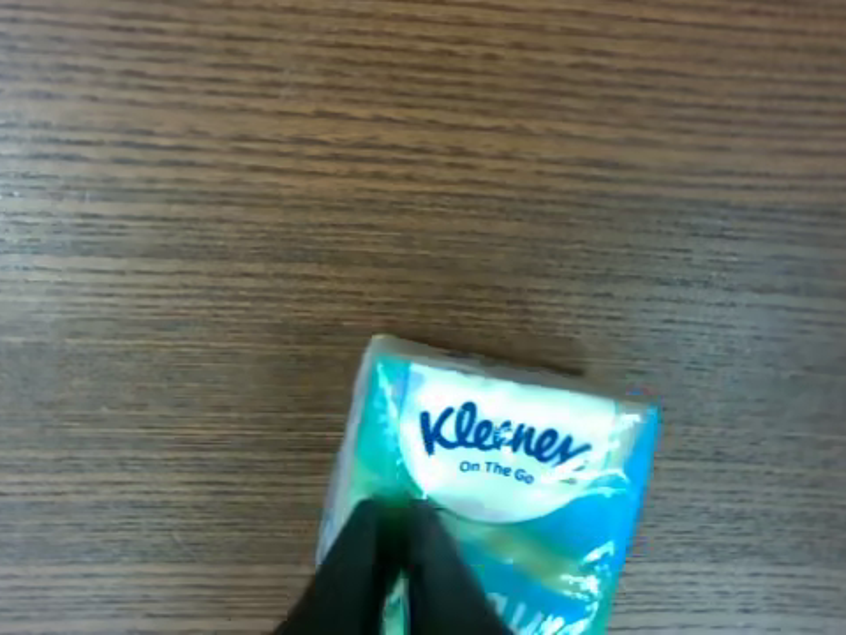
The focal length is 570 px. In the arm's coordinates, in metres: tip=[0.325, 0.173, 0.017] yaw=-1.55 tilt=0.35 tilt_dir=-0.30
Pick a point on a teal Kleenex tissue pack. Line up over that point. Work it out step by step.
Teal Kleenex tissue pack: at (497, 485)
Spot straight below the gripper: (379, 466)
Gap right in the image ≈ 0.017 m
Gap up in the image ≈ 0.008 m (measured parallel to the ground, though from here the point appears below the landing spot)
Image right, in the arm's axes = (cos(yaw), sin(yaw)) = (cos(-1.55), sin(-1.55)) = (0.021, -1.000)
Image up, in the arm's axes = (-sin(yaw), cos(yaw)) = (1.000, 0.021)
Move = gap right * image right + gap up * image up = 0.017 * (0.021, -1.000) + 0.008 * (1.000, 0.021) = (0.008, -0.017) m
Goal = tip + move = (0.325, 0.173) + (0.008, -0.017) = (0.333, 0.156) m
Distance to move = sqrt(0.008^2 + (-0.017)^2) = 0.019 m
Lined up already (within 0.02 m)? 0.019 < 0.02, so yes
